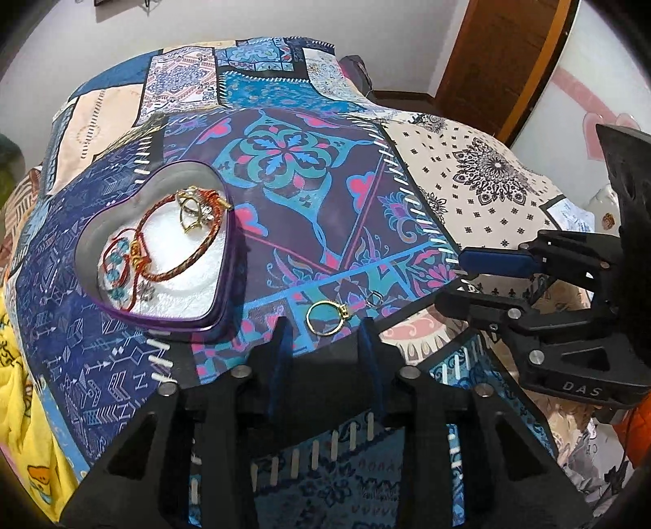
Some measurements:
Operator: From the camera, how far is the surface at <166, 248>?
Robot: 108mm
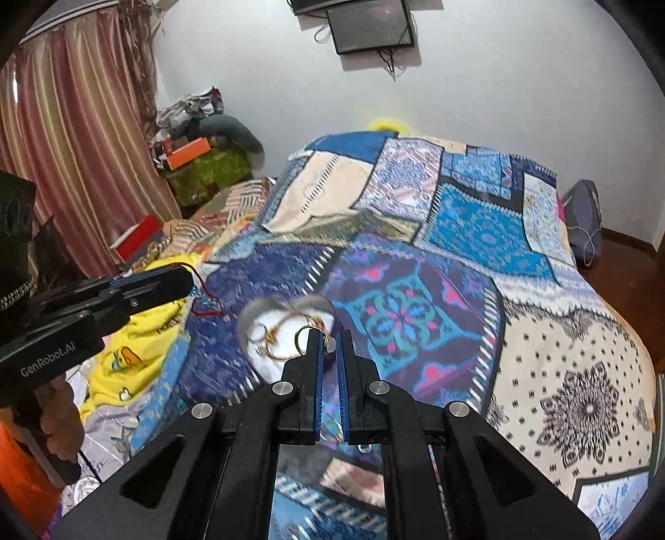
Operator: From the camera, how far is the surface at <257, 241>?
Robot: 417mm
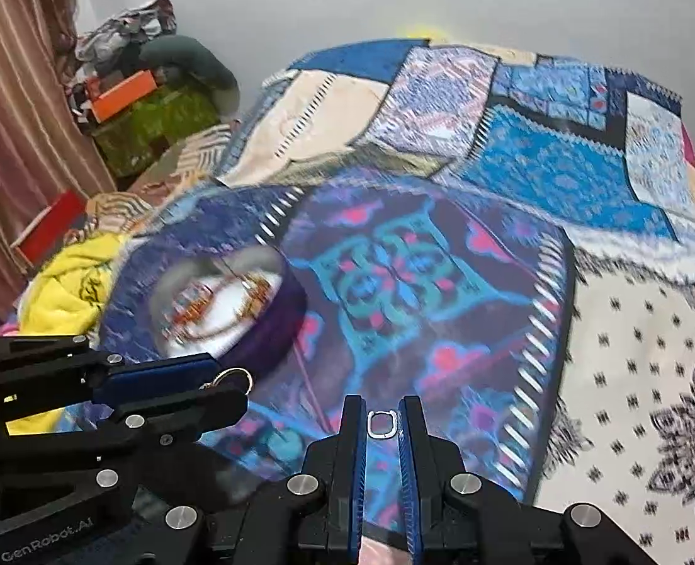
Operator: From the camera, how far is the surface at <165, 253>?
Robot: 315mm
